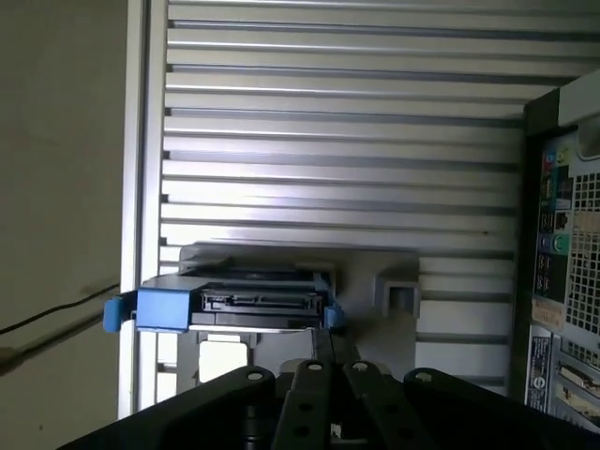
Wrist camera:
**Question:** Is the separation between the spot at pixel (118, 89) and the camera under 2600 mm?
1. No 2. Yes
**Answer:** 2

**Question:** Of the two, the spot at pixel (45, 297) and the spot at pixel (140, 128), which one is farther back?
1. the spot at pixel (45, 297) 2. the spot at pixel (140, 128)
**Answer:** 1

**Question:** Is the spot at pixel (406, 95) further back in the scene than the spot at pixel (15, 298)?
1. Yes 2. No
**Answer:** 2

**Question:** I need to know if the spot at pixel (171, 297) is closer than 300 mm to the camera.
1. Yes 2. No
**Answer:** 1

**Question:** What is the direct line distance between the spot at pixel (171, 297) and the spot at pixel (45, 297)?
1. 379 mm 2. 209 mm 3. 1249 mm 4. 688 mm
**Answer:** 3

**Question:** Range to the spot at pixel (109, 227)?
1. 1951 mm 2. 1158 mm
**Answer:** 2

